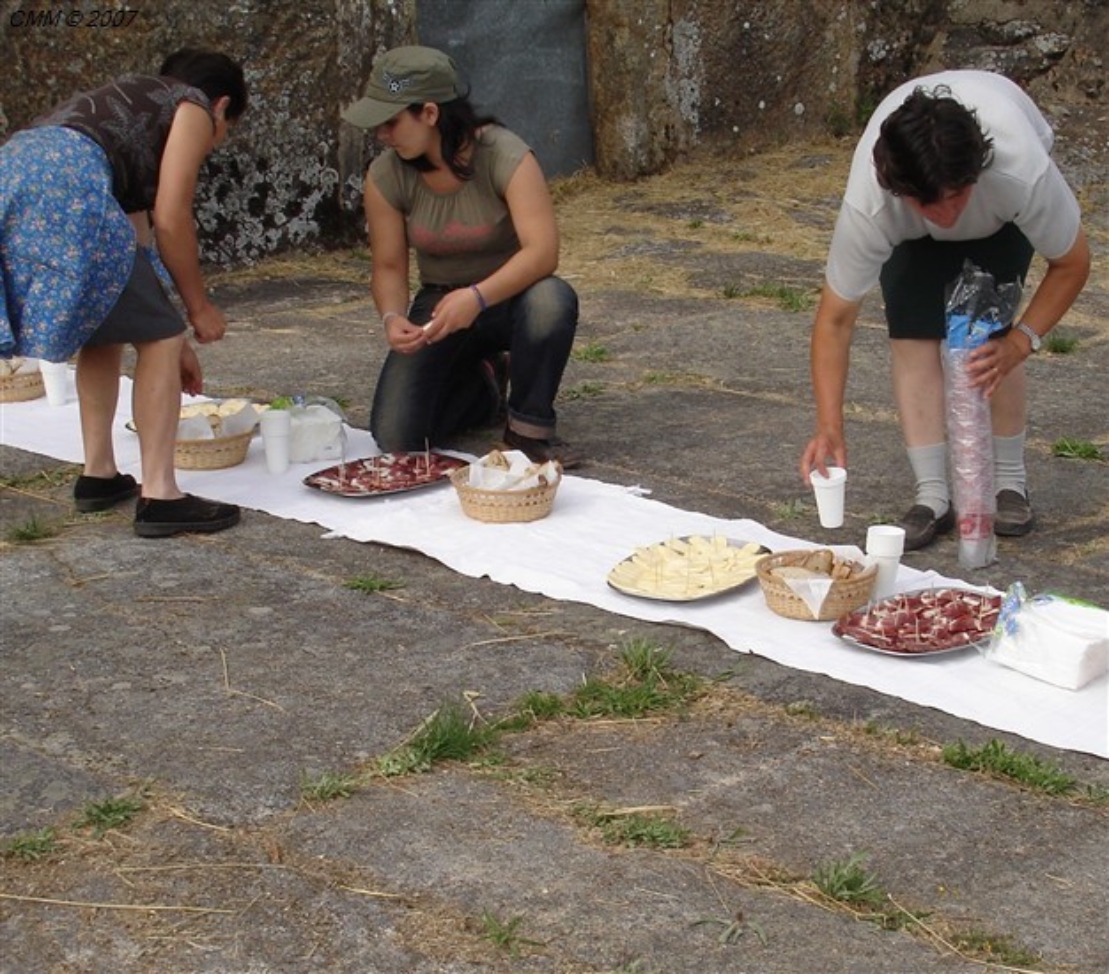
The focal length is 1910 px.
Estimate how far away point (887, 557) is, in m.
4.051
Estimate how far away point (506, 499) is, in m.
4.738
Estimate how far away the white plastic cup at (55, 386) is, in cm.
596.1
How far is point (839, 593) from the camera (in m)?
3.982
